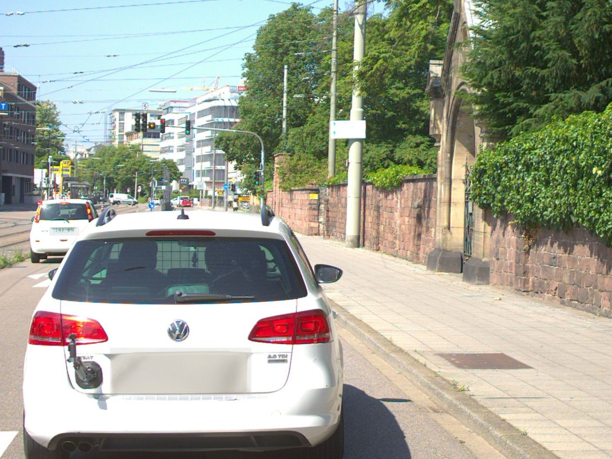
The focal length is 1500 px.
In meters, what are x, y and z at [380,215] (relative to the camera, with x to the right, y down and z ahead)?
(2.02, -0.38, 40.76)

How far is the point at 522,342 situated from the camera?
14.5m

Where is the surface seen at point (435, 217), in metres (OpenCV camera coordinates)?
(2.81, -0.25, 32.49)

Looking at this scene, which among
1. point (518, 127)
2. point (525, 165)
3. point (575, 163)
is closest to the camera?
point (575, 163)

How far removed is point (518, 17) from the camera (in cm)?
2250

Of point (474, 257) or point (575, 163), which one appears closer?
point (575, 163)

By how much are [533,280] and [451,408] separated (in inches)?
455

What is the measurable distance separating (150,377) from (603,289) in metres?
12.3

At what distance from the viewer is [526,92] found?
23.7 metres

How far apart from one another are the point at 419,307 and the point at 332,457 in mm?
11753

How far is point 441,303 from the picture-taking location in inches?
805

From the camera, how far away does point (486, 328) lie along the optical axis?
1668 centimetres

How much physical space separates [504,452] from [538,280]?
1329cm

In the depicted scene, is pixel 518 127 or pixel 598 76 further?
pixel 518 127

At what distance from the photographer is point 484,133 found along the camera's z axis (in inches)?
1018

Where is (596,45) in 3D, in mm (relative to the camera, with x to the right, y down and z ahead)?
(4201, -2644, 21639)

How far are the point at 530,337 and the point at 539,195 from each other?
229 inches

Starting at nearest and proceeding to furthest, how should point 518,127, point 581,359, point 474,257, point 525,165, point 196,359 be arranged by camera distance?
point 196,359 < point 581,359 < point 525,165 < point 518,127 < point 474,257

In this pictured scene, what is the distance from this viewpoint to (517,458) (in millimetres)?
8707

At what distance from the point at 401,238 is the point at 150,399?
29888 mm

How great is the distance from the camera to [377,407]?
11.0m

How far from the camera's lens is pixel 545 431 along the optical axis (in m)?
9.25

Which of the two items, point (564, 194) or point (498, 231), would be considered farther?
point (498, 231)
